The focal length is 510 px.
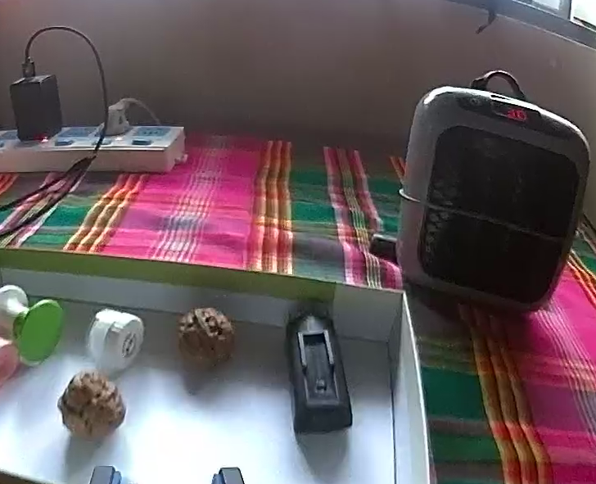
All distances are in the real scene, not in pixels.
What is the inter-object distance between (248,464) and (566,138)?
10.12 inches

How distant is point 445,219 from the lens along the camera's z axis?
30.3cm

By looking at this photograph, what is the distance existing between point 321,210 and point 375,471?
0.837 feet

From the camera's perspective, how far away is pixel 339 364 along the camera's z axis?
228 millimetres

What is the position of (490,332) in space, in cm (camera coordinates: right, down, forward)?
(12.6, 5.1, 30.5)

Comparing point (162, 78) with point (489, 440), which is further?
point (162, 78)

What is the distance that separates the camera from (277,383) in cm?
24.1

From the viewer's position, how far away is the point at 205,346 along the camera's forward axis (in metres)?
0.23

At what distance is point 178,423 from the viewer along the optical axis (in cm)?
21.0

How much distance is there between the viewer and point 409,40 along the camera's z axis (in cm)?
58.6

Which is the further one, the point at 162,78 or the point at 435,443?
the point at 162,78

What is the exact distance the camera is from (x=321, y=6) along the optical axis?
0.58m

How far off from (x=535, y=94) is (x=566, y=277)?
0.31m

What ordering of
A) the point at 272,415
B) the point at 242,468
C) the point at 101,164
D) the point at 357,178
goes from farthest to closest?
the point at 357,178
the point at 101,164
the point at 272,415
the point at 242,468

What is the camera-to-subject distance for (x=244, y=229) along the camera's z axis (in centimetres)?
37.3

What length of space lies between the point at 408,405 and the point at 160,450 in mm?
111

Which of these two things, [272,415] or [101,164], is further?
[101,164]

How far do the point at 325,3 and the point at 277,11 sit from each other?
59mm

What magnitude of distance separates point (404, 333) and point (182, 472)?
0.408ft

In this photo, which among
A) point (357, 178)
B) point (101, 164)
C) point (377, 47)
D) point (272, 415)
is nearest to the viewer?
point (272, 415)

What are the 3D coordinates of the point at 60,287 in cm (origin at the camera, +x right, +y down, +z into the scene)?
(-13.9, 2.4, 27.3)

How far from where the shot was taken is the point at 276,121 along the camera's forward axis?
2.087 feet

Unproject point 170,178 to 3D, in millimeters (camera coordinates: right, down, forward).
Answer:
(-114, -61, 455)
